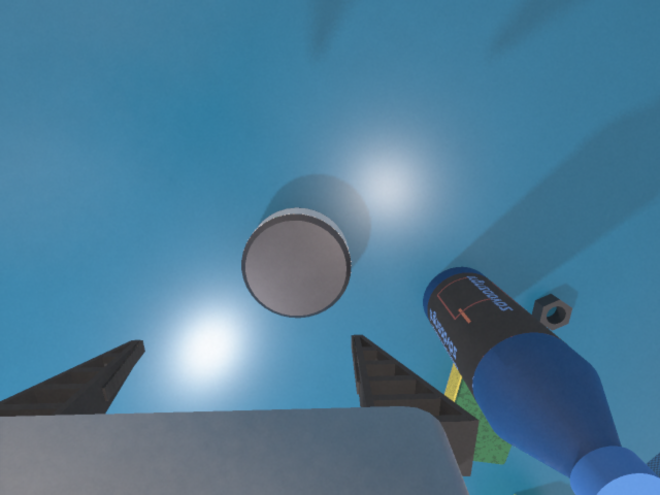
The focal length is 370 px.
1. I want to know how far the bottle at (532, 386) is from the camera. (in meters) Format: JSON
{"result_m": 0.181}
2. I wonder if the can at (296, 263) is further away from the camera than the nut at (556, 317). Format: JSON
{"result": false}
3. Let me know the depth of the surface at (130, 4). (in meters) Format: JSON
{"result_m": 0.261}
